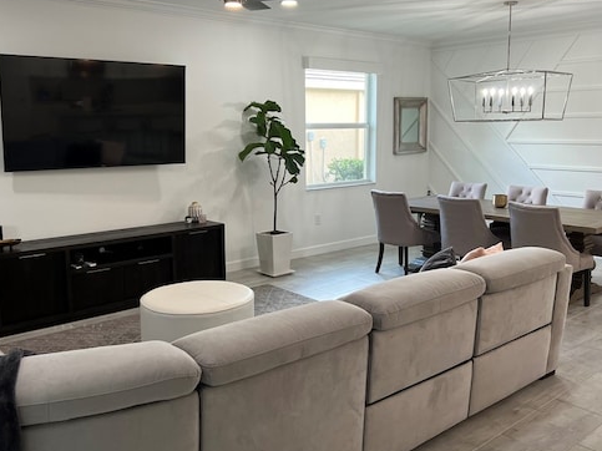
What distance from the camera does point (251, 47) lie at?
18.8 ft

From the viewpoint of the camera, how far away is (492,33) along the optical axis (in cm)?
673

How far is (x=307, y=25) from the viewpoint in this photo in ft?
20.0

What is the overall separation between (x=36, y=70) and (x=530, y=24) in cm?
510

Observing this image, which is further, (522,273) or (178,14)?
(178,14)

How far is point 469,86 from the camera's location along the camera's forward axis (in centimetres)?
735

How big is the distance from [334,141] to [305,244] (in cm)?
133

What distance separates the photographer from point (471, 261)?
9.57ft

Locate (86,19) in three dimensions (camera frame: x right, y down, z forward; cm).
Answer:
(-178, -171, 459)

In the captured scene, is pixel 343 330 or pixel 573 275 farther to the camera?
pixel 573 275

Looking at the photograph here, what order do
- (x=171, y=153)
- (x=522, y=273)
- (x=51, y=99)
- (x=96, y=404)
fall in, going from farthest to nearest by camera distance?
1. (x=171, y=153)
2. (x=51, y=99)
3. (x=522, y=273)
4. (x=96, y=404)

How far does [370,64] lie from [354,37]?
40 cm

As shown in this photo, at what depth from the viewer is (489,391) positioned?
2884 mm

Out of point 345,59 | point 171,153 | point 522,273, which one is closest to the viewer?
point 522,273

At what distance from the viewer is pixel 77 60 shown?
14.6ft

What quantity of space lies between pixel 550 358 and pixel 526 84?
4580mm

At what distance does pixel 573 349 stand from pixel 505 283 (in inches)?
54.9

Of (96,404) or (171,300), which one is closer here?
(96,404)

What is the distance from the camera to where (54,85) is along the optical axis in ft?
14.3

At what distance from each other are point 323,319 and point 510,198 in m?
4.61

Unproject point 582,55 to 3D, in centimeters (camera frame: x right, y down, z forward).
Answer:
(313, -189, 625)

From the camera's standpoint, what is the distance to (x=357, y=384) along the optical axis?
86.7 inches

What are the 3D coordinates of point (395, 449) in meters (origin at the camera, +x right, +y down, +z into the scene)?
(0.40, 0.94, 2.44)
